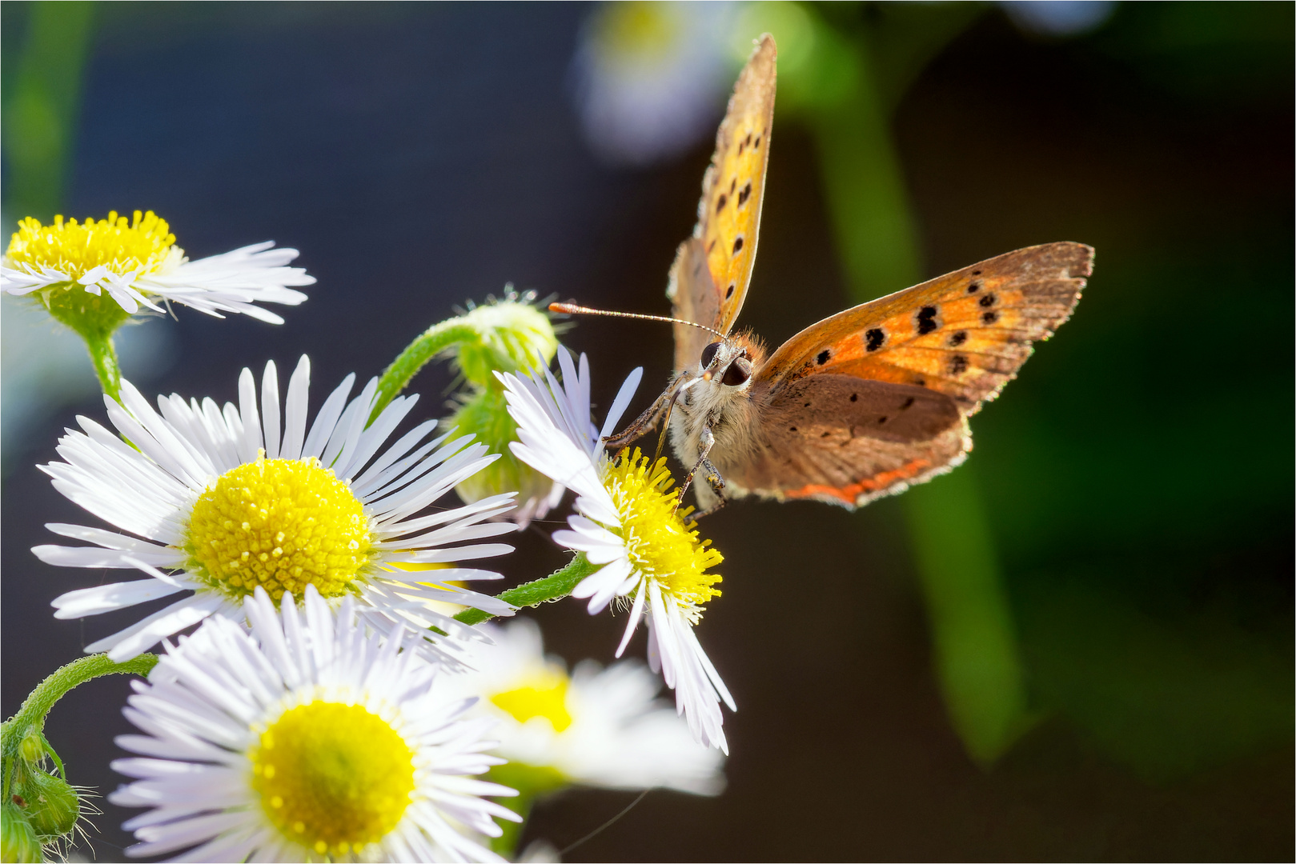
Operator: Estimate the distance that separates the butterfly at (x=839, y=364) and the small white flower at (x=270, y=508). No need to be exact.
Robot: 3 cm
